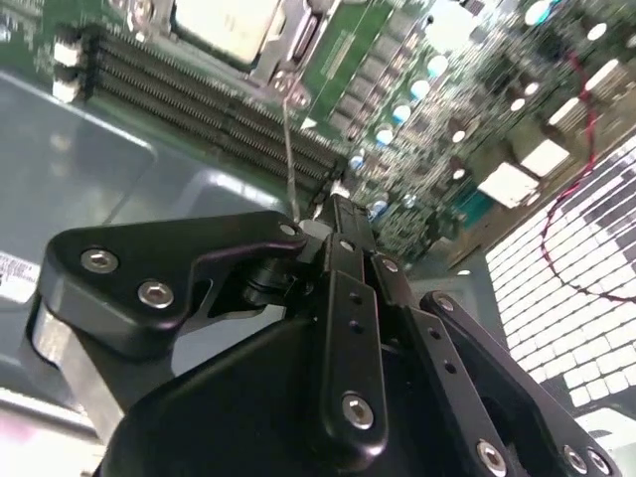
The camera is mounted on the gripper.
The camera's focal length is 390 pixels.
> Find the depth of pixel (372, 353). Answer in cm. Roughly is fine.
Around 8 cm.
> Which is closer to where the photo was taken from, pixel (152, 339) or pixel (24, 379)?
Pixel (152, 339).
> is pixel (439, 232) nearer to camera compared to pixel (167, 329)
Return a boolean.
False
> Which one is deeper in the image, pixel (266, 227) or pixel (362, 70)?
Pixel (362, 70).
